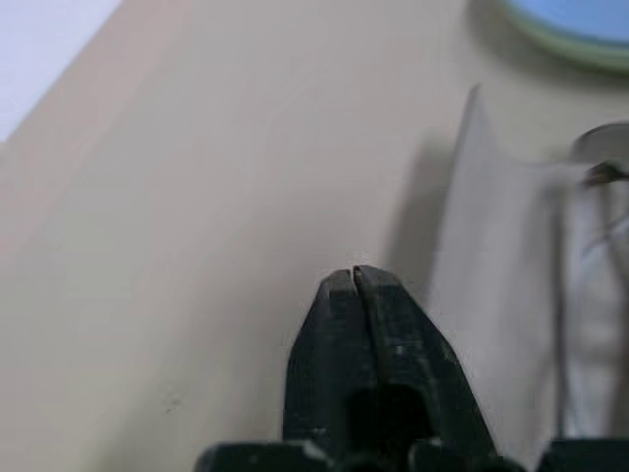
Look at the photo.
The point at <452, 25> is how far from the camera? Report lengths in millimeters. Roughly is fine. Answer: 244 mm
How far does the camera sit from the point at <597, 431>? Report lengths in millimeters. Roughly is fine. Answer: 122 mm
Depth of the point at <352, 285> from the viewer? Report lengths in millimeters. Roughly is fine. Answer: 82 mm
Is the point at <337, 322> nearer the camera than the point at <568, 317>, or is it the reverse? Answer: the point at <337, 322>
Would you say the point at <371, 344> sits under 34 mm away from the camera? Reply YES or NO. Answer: NO
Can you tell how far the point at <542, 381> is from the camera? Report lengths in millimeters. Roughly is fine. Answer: 132 mm
